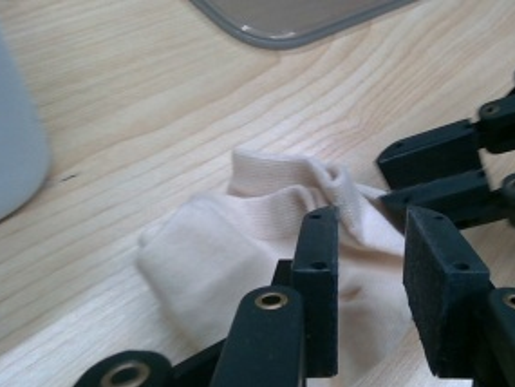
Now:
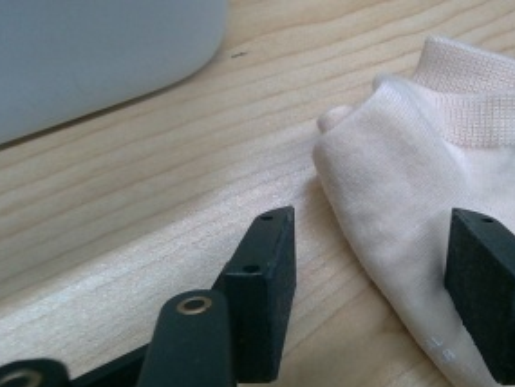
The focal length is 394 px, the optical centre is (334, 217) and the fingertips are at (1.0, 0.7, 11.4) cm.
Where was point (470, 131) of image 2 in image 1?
[273, 225]
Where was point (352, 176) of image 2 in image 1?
[172, 281]
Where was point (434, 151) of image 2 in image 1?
[240, 246]
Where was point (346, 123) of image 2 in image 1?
[158, 239]
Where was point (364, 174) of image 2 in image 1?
[181, 277]
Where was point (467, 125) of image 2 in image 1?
[270, 221]
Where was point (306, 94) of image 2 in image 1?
[136, 204]
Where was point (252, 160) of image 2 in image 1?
[85, 276]
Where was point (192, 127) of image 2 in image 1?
[24, 255]
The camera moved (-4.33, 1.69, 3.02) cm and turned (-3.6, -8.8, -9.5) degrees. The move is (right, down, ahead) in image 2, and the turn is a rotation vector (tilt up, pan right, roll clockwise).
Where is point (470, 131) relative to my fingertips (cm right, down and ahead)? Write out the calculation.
In image 1: (273, 225)
Lens distortion: small
Corrected for the turn = (273, 225) rotated by (3.6, 8.8, 9.5) degrees = (335, 195)
Disparity in x = 335 - 470 = -135 px
Pixels from centre = 335 - 334 = 1 px
Depth = (focal length * move right - pixels from centre * move ahead) / disparity = (394 * (-4.33) - 1 * 3.02) / (-135) = (-1706.02 - 3.02) / (-135) = -1709.04 / (-135) = 12.7 cm
Right of the camera = (x - centre x) * depth / focal length = (470 - 334) * 12.7 / 394 = 4.4 cm
Down from the camera = (y - centre y) * depth / focal length = (131 - 217) * 12.7 / 394 = -2.8 cm
From the fingertips = (right, down, depth) - fingertips = (4.4, -2.8, 12.7) - (1.0, 0.7, 11.4) = (3.4, -3.5, 1.3) cm
Would the fingertips close on that exact spot? no
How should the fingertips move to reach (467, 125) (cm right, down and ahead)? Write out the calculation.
In image 1: (270, 221)
Lens distortion: small
Corrected for the turn = (270, 221) rotated by (3.6, 8.8, 9.5) degrees = (333, 191)
Disparity in x = 333 - 467 = -134 px
Pixels from centre = 333 - 334 = -1 px
Depth = (focal length * move right - pixels from centre * move ahead) / disparity = (394 * (-4.33) - (-1) * 3.02) / (-134) = (-1706.02 - (-3.02)) / (-134) = -1703 / (-134) = 12.7 cm
Right of the camera = (x - centre x) * depth / focal length = (467 - 334) * 12.7 / 394 = 4.3 cm
Down from the camera = (y - centre y) * depth / focal length = (125 - 217) * 12.7 / 394 = -3.0 cm
From the fingertips = (right, down, depth) - fingertips = (4.3, -3.0, 12.7) - (1.0, 0.7, 11.4) = (3.3, -3.7, 1.3) cm
Would the fingertips close on that exact spot? no
